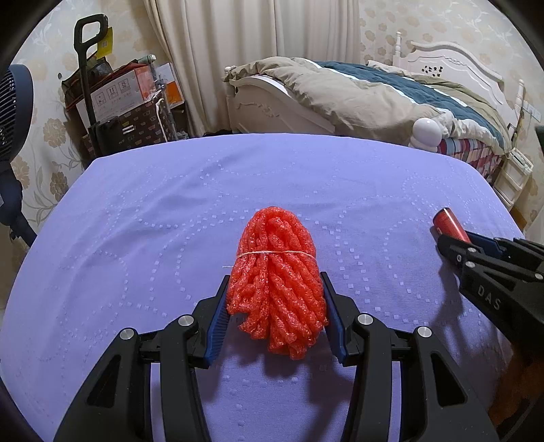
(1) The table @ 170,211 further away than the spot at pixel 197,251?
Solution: Yes.
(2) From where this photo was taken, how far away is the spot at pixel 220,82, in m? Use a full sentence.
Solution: The camera sees the spot at pixel 220,82 at a depth of 1.383 m.
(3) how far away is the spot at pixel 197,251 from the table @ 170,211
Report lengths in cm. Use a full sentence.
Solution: The actual distance between the table @ 170,211 and the spot at pixel 197,251 is close to 6.3 cm.
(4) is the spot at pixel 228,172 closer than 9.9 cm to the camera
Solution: No.
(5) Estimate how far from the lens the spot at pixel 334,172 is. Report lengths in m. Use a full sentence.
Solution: The spot at pixel 334,172 lies at roughly 0.217 m from the camera.
